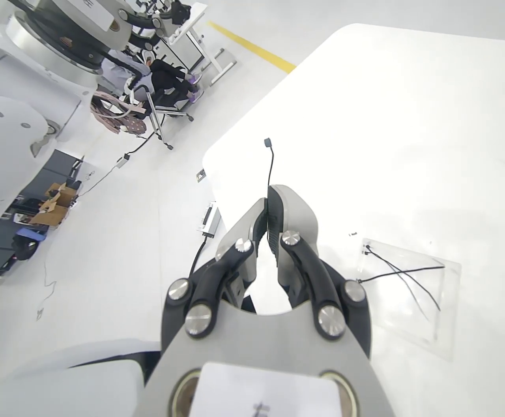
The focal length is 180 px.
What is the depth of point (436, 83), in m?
0.306
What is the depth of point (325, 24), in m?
1.746
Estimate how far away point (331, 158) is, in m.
0.352
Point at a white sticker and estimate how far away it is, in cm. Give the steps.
Position in the image: (227, 390)
Opposite edges: (196, 389), (337, 389)
Apparent span = 337 - 196 = 141 px
Real span ~ 3.5 cm
Depth = focal length * real span / apparent span = 180 * 3.5 / 141 = 4.5 cm
